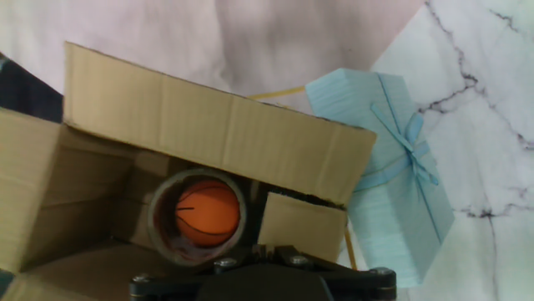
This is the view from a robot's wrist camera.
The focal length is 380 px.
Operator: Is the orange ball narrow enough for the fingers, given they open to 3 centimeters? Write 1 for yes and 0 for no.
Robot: 0
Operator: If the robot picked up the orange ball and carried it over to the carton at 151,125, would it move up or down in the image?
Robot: Up
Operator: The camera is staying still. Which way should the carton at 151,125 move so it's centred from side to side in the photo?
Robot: Right
